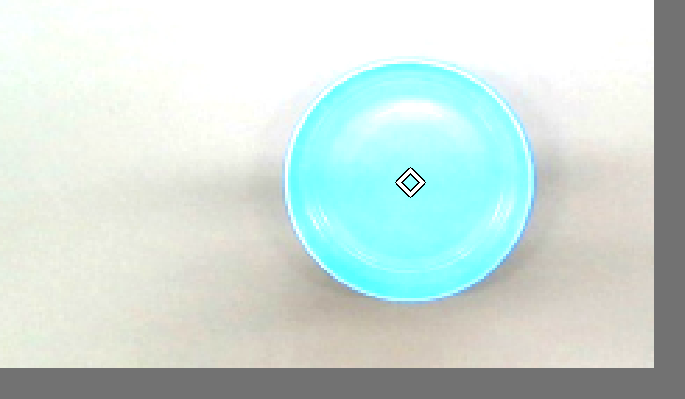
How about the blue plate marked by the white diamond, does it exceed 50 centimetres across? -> no
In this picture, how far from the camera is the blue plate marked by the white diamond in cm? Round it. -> about 56 centimetres
